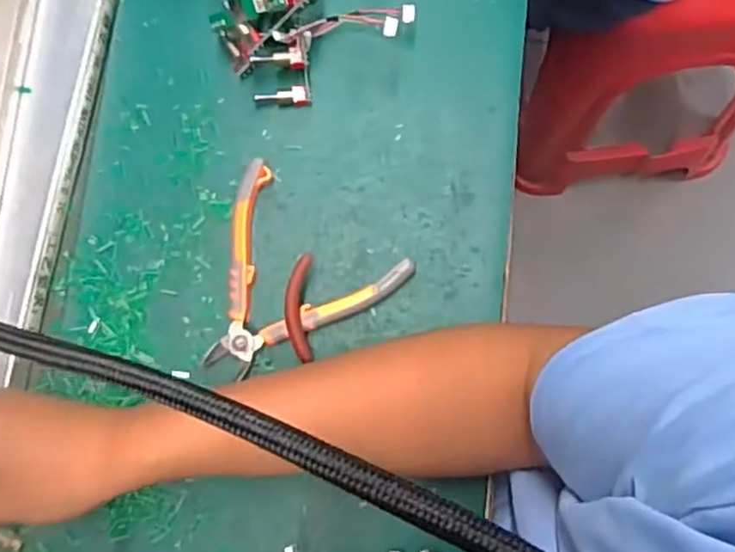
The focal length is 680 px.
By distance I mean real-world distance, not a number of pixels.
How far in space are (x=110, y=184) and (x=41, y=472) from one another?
22.1 cm

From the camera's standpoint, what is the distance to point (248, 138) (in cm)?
50.2

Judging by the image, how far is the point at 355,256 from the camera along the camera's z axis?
1.597 feet

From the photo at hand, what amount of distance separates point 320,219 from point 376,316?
82mm

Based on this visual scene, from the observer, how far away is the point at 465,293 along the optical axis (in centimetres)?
48.1

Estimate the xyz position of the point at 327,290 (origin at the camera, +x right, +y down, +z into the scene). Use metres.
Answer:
(-0.028, 0.010, 0.483)

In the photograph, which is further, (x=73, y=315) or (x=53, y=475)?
(x=73, y=315)

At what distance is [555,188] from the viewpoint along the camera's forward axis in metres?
1.170

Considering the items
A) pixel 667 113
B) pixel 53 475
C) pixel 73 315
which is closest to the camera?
pixel 53 475

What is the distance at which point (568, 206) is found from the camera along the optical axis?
45.67 inches

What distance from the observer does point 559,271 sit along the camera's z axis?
1154mm

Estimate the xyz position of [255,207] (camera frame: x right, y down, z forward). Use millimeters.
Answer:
(-80, -49, 491)

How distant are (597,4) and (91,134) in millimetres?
542

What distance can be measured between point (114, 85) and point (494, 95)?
28.2 centimetres

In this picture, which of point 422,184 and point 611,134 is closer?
point 422,184

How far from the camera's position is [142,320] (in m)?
0.485

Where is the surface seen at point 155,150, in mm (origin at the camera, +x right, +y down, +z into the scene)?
(-153, -90, 499)

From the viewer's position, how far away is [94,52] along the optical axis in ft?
1.642

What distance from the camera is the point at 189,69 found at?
515 millimetres

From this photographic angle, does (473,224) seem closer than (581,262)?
Yes

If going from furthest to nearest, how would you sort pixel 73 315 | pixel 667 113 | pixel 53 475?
pixel 667 113, pixel 73 315, pixel 53 475

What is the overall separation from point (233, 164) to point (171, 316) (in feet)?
0.385
